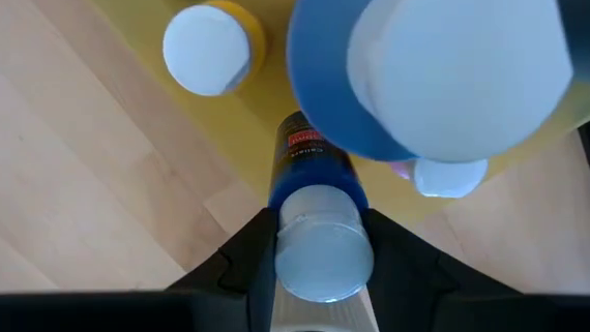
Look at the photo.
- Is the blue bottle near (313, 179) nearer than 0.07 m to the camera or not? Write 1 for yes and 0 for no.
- 0
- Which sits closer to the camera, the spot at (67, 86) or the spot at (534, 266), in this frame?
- The spot at (67, 86)
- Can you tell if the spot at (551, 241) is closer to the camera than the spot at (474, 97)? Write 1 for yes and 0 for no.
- 0
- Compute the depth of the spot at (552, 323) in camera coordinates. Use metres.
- Approx. 0.038 m
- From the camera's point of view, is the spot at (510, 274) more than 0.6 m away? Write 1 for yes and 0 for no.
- 0
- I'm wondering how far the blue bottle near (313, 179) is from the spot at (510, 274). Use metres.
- Approx. 0.245 m
